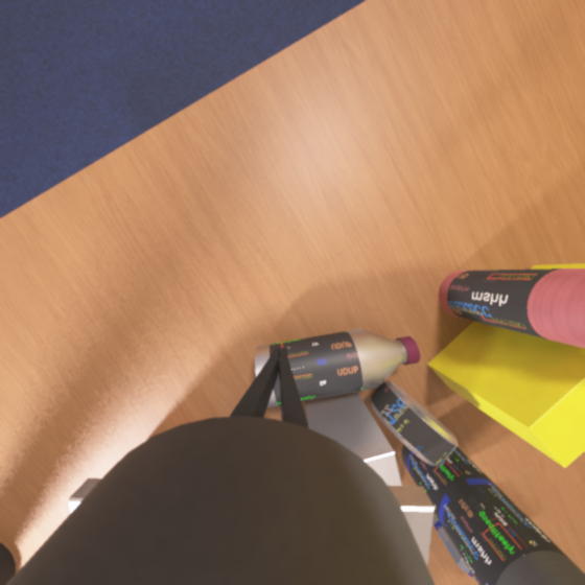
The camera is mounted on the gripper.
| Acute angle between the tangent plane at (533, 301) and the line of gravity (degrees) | 0 |
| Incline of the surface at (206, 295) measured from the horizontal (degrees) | 0 |
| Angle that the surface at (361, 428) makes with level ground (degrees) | 90 |
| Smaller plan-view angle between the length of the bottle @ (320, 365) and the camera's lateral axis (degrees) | 9 |
